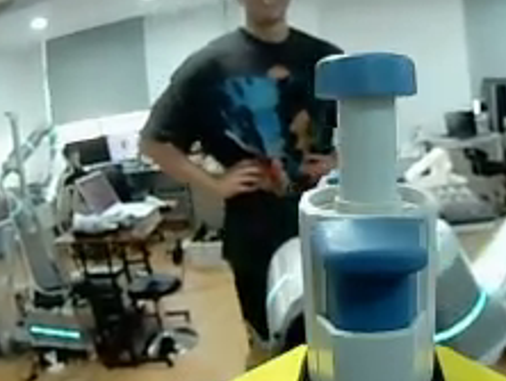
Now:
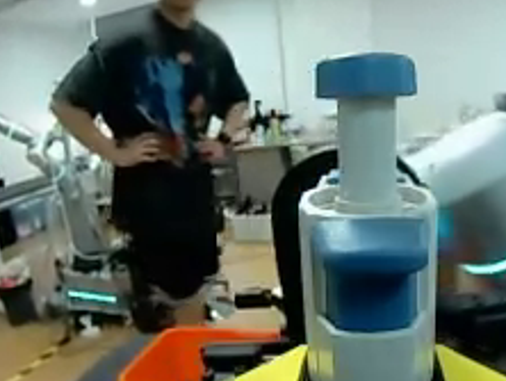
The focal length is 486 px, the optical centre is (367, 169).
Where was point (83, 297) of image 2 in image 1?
[46, 333]
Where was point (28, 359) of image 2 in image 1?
out of view
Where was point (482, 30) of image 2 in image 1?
[431, 48]
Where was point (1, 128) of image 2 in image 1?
out of view
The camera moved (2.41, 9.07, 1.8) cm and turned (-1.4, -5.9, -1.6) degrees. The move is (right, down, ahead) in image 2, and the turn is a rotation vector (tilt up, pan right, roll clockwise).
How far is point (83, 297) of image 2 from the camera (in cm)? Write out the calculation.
In image 1: (46, 333)
Lens distortion: too large to triangulate
Depth by eye ≈ 237.5 cm
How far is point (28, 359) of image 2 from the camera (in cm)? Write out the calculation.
In image 1: out of view, so can't triangulate
Depth by eye ≈ 193.8 cm
